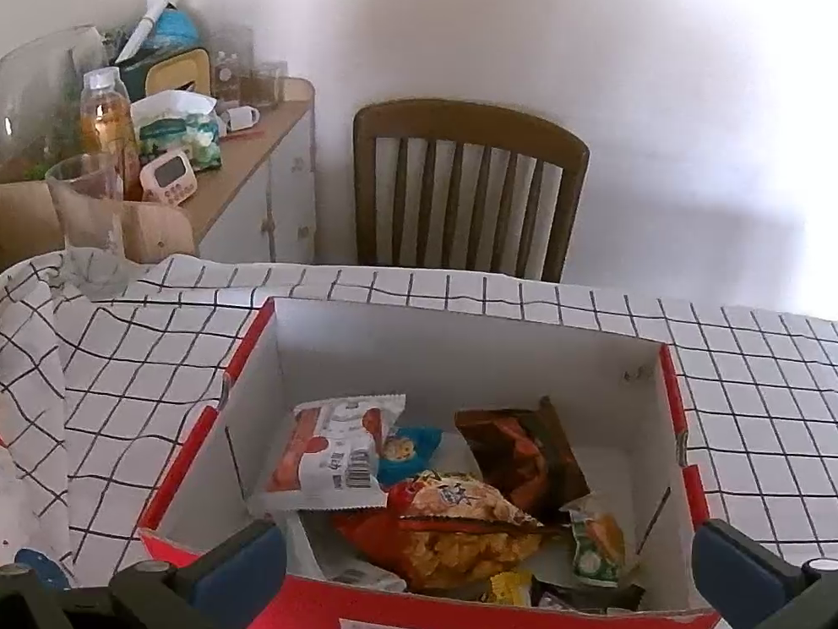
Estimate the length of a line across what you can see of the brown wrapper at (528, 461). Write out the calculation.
True span: about 7.6 cm
Opposite edges: (501, 409), (557, 514)
Apparent span = sqrt((557 - 501)^2 + (514 - 409)^2) = 119 px
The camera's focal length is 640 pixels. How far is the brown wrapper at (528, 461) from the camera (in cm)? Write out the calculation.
Depth = focal length * true span / apparent span = 640 * 7.6 / 119 = 40.9 cm
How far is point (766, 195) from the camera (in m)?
1.236
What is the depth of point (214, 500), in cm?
33.8
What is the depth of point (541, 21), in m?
1.021
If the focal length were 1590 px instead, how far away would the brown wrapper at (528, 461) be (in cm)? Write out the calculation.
Depth = focal length * true span / apparent span = 1590 * 7.6 / 119 = 101.5 cm
